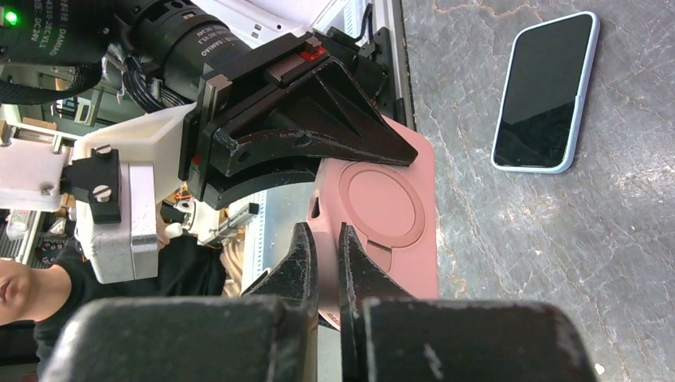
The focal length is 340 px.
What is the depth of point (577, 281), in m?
0.29
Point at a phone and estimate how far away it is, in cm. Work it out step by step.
Location: (554, 45)
Edge pixels: (506, 83), (584, 98)
Span in the image = √((584 - 506)² + (98 - 83)²) = 79 px
Actual span ≈ 7.8 cm
Distance = focal length · actual span / span in the image = 340 · 7.8 / 79 = 33.6 cm
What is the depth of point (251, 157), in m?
0.16
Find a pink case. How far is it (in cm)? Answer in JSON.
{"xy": [378, 196], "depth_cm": 19.2}
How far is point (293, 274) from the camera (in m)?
0.09
